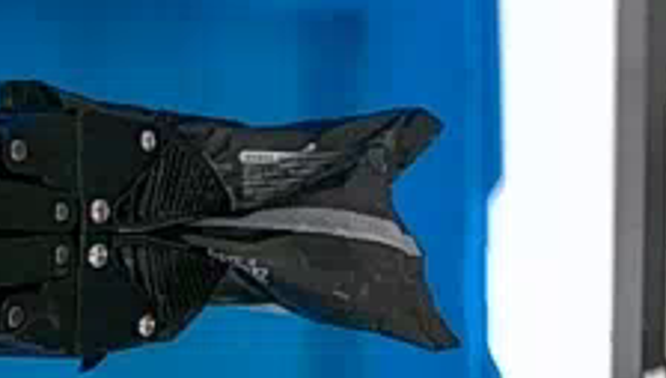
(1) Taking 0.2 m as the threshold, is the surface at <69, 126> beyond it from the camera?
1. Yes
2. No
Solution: 2
